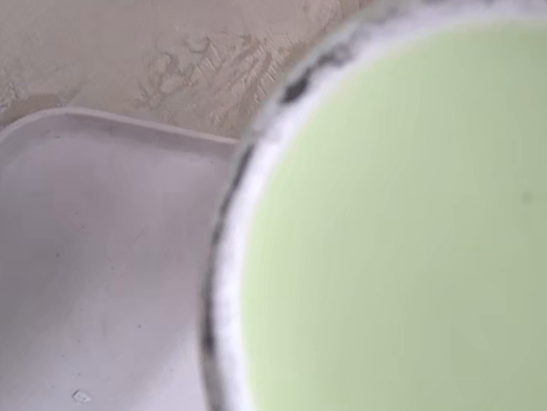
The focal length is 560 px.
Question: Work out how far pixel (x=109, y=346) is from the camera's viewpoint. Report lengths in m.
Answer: 0.24 metres.

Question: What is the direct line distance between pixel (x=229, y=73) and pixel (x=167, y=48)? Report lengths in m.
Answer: 0.03 metres.

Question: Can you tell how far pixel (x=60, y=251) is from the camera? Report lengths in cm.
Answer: 25 centimetres.

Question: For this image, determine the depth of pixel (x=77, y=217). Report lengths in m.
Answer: 0.26 metres.

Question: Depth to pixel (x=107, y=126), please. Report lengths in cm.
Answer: 27 centimetres.

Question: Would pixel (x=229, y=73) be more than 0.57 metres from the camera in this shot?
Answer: No.

